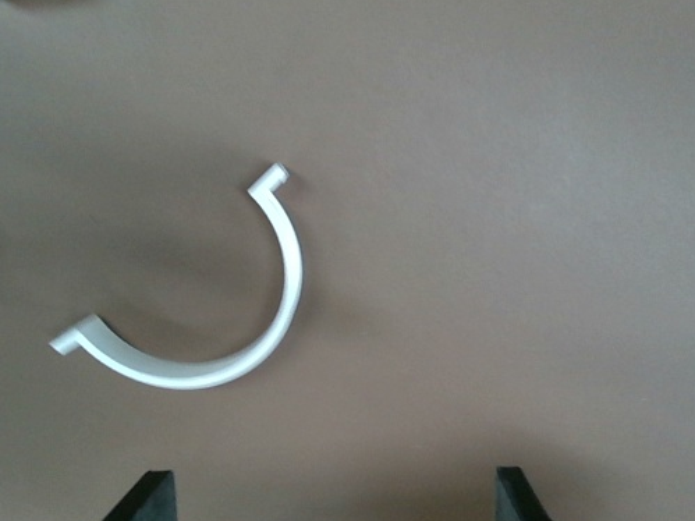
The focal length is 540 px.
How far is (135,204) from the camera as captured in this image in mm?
363

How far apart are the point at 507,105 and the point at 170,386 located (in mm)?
293

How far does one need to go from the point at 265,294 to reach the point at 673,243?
288 mm

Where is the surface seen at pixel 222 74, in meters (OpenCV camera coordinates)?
(-0.078, -0.117, 0.346)

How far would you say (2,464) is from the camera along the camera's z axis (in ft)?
1.317

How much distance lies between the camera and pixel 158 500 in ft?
0.455

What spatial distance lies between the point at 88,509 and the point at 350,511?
0.198m

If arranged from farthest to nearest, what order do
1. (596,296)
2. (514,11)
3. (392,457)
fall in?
1. (392,457)
2. (596,296)
3. (514,11)

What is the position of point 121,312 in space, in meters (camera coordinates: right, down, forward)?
(-0.155, 0.036, 0.378)

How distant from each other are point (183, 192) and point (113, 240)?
0.058m

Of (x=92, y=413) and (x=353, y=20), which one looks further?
(x=92, y=413)

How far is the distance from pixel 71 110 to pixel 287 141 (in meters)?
0.137

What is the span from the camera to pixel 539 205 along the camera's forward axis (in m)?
0.362

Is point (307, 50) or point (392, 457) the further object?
point (392, 457)

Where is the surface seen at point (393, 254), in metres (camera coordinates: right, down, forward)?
(0.032, -0.004, 0.369)

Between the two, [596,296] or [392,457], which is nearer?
[596,296]

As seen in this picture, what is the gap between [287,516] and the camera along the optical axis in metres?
0.410

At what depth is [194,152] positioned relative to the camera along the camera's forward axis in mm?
356

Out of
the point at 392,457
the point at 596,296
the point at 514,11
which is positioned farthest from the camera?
the point at 392,457

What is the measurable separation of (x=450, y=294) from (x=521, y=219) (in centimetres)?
7.1

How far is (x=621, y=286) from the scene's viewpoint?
0.374 metres

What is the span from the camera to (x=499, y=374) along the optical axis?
15.23 inches

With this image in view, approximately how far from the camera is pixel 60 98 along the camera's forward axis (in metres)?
0.349
